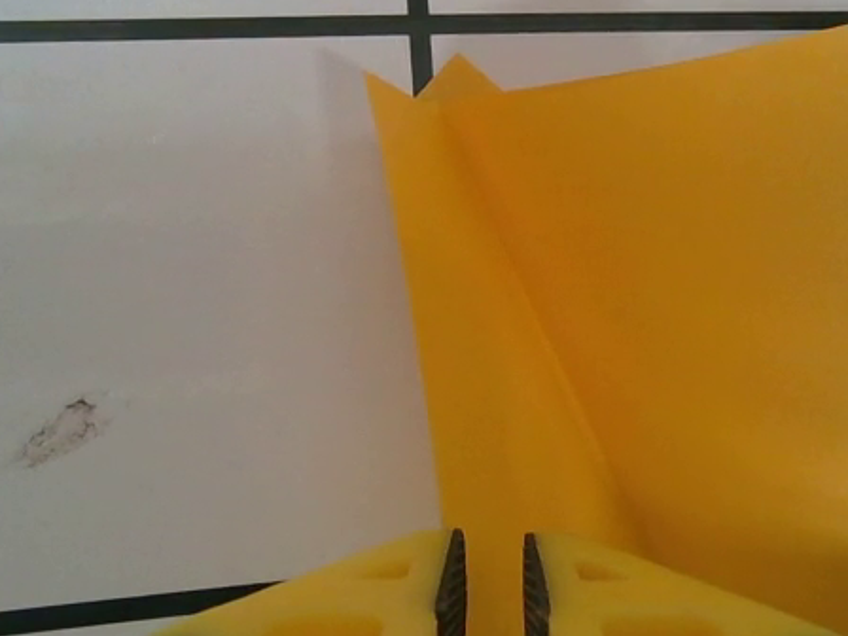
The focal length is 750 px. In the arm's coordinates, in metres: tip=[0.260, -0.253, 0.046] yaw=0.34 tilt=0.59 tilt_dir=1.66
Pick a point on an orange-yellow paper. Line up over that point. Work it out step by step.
Orange-yellow paper: at (642, 248)
Spot straight below the gripper: (457, 509)
Gap right in the picture ≈ 0.034 m
Gap up in the picture ≈ 0.047 m
Picture right, in the arm's axes = (cos(yaw), sin(yaw)) = (cos(0.34), sin(0.34)) = (0.943, 0.333)
Picture up, in the arm's axes = (-sin(yaw), cos(yaw)) = (-0.333, 0.943)
Move = gap right × picture right + gap up × picture up = 0.034 × (0.943, 0.333) + 0.047 × (-0.333, 0.943) = (0.016, 0.056) m
Target = tip + move = (0.260, -0.253) + (0.016, 0.056) = (0.276, -0.197) m
Length of the move = √(0.016² + 0.056²) = 0.058 m
Lined up before the move (within 0.02 m)? 0.058 ≥ 0.02, so no
